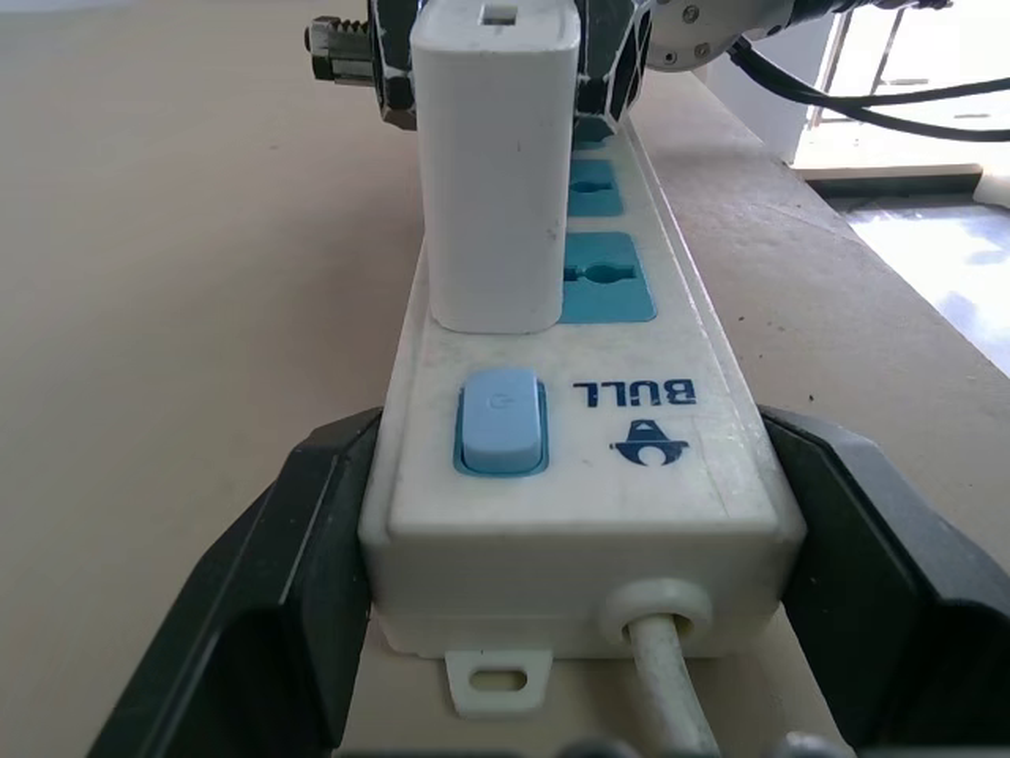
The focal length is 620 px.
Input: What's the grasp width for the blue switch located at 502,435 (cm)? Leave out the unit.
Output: 1.2
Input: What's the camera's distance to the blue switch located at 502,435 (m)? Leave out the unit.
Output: 0.084
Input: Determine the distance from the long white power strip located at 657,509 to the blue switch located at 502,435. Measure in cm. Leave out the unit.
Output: 2.2
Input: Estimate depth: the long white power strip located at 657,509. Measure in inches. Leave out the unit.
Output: 3.1
